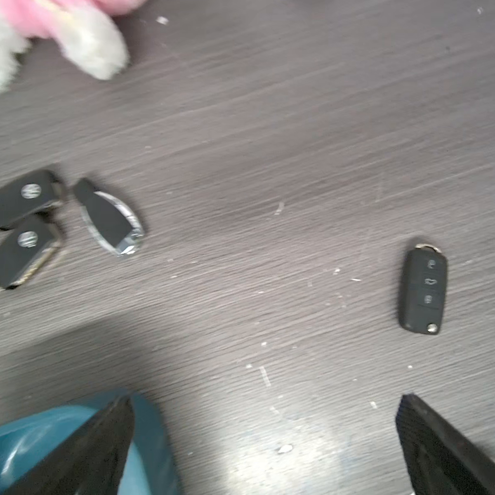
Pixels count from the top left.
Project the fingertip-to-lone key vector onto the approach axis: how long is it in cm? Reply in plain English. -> 12.5 cm ahead.
